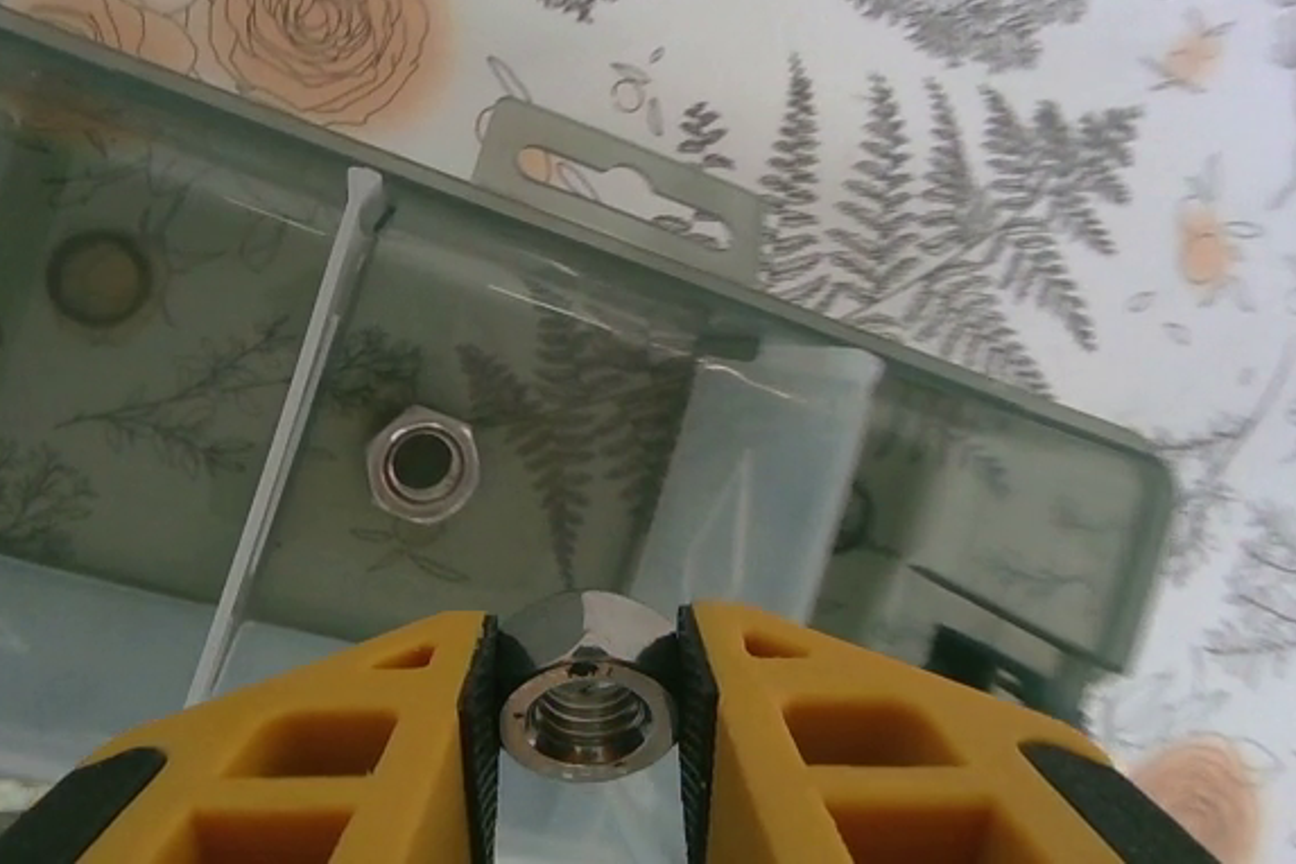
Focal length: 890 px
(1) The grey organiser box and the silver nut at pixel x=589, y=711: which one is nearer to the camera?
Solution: The silver nut
